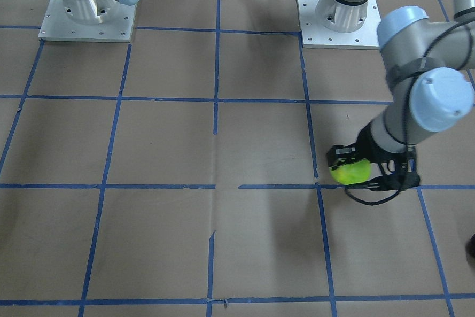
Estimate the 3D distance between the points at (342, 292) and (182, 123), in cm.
52.7
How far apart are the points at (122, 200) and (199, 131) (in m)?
0.242
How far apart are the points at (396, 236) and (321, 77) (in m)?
0.454
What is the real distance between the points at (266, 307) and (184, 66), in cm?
63.9
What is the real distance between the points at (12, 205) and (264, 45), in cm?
74.7
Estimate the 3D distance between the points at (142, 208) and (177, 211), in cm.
7.9
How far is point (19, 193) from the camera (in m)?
0.825
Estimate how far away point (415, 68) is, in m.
0.514
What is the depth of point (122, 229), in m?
0.797
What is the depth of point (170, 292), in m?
0.740
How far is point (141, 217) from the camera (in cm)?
81.0
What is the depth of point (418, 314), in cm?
74.0
